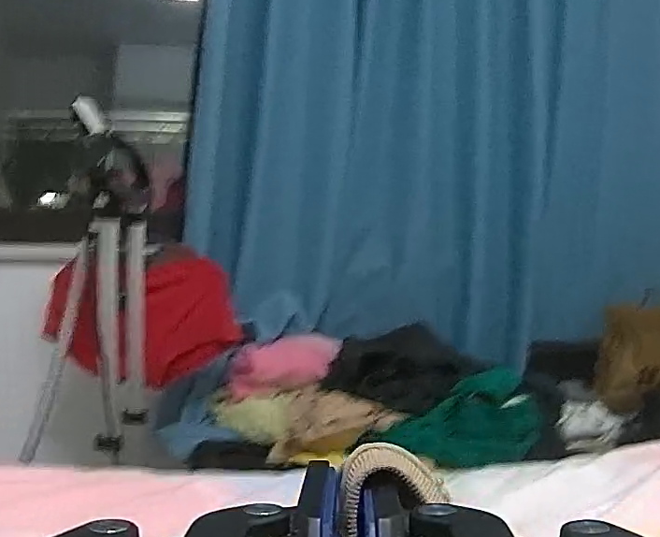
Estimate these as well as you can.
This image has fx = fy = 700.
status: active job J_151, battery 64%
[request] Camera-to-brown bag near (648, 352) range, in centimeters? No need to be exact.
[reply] Close to 171 centimetres.
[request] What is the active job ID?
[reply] The active job ID is J_151.
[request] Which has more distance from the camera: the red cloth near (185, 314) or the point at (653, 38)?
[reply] The point at (653, 38) is deeper.
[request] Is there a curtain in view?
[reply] Yes, there is.
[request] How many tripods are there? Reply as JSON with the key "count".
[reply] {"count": 1}
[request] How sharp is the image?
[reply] The image is rather soft and grainy, with blurred detail in the background.
